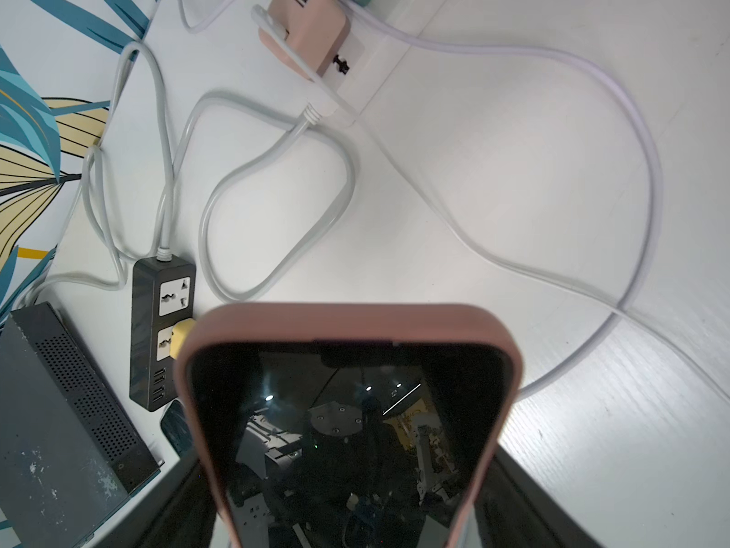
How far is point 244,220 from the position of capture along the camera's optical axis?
28.9cm

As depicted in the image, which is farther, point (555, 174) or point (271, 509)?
point (555, 174)

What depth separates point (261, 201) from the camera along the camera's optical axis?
0.279 m

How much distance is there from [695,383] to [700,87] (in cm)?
15.2

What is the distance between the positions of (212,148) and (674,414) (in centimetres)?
39.6

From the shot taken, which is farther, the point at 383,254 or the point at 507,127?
the point at 383,254

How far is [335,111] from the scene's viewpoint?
0.219m

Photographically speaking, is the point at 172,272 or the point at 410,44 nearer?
the point at 410,44

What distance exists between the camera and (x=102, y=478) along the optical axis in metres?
0.387

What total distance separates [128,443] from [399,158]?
0.492 meters

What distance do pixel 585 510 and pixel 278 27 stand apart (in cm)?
34.6

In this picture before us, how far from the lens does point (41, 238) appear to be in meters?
0.412

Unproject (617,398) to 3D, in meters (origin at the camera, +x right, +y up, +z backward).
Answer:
(0.159, -0.073, -0.207)

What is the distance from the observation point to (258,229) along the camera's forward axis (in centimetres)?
28.5

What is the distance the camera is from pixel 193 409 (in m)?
0.065

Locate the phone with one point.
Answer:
(350, 427)

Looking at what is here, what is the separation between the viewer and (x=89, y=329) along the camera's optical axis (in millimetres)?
422

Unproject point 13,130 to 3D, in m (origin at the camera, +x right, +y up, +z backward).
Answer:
(-0.377, 0.143, -0.301)
